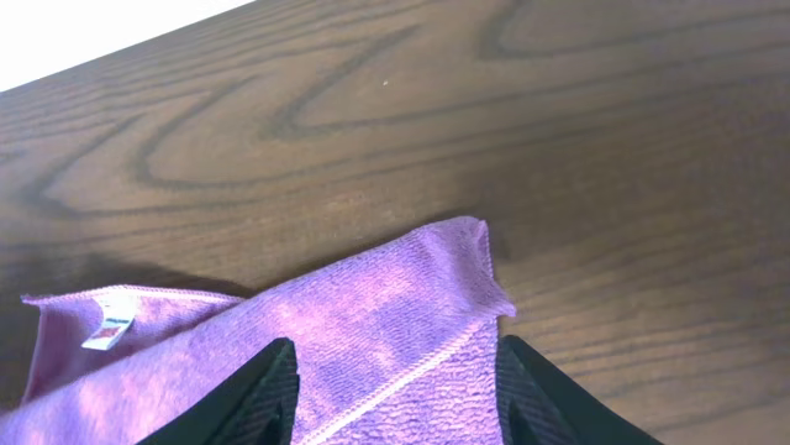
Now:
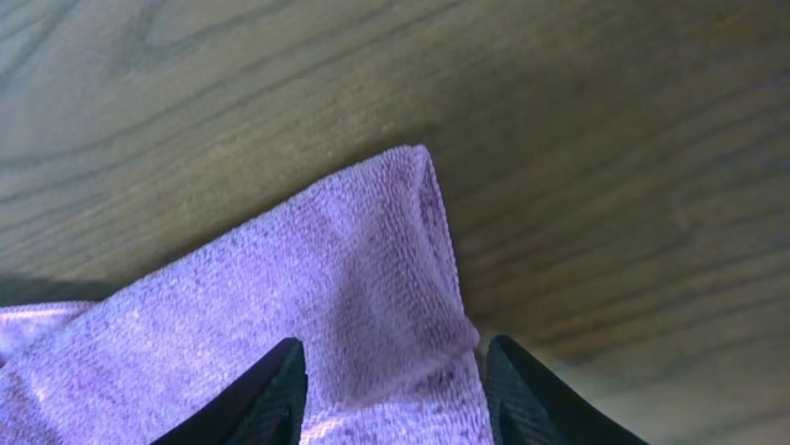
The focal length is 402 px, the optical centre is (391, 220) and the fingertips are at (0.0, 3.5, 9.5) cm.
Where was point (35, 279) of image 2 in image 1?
[171, 272]
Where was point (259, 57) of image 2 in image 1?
[376, 149]
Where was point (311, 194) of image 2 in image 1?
[414, 232]
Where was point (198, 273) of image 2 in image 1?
[333, 277]
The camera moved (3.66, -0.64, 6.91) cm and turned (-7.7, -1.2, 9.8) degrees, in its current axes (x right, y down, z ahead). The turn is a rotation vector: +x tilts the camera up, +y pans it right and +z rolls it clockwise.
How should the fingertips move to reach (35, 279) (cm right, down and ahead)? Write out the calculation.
Same point in image 1: (171, 272)
Lens distortion: small
With the camera's turn undone = (171, 272) rotated by (7.7, 1.2, -9.8) degrees = (192, 253)
Shift in x = 192 - 35 = 157 px
Pixels from centre = 192 - 391 = -199 px
Depth = (focal length * move right - pixels from centre * move ahead) / shift = (402 * 3.66 - (-199) * 6.91) / 157 = (1471.32 - (-1375.09)) / 157 = 2846.41 / 157 = 18.1 cm
Right of the camera ≈ -16.2 cm
Down from the camera ≈ 2.7 cm
From the fingertips = (right, down, depth) - fingertips = (-16.2, 2.7, 18.1) - (0.0, 3.5, 9.5) = (-16.2, -0.8, 8.6) cm
If I closed now, would that point be between the fingertips? no
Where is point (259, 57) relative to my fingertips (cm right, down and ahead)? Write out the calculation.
Same point in image 1: (376, 149)
Lens distortion: small
With the camera's turn undone = (376, 149) rotated by (7.7, 1.2, -9.8) degrees = (367, 95)
Shift in x = 367 - 259 = 108 px
Pixels from centre = 367 - 391 = -24 px
Depth = (focal length * move right - pixels from centre * move ahead) / shift = (402 * 3.66 - (-24) * 6.91) / 108 = (1471.32 - (-165.84)) / 108 = 1637.16 / 108 = 15.2 cm
Right of the camera = (x - centre x) * depth / focal length = (259 - 391) * 15.2 / 402 = -5.0 cm
Down from the camera = (y - centre y) * depth / focal length = (57 - 220) * 15.2 / 402 = -6.2 cm
From the fingertips = (right, down, depth) - fingertips = (-5.0, -6.2, 15.2) - (0.0, 3.5, 9.5) = (-5.0, -9.7, 5.7) cm
If I closed now, would that point be between the fingertips? no
